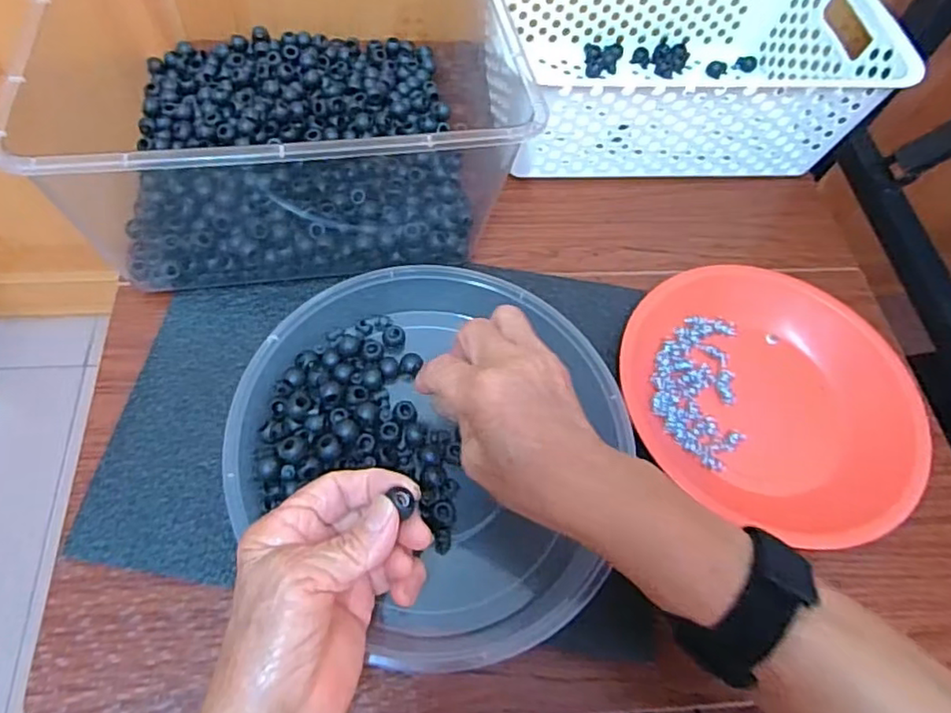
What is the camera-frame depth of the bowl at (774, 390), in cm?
41.5
